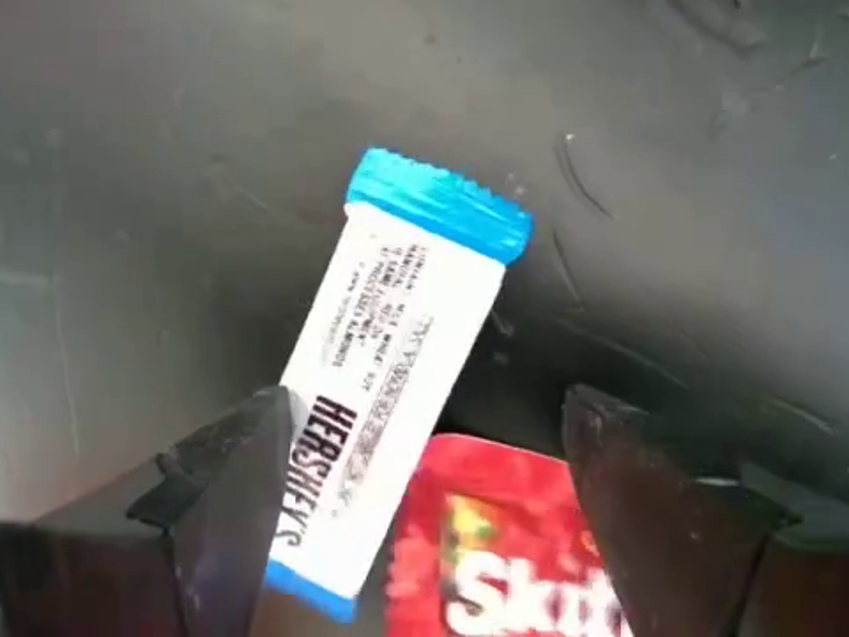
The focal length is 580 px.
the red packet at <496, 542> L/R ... right
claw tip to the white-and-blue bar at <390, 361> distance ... 14 mm
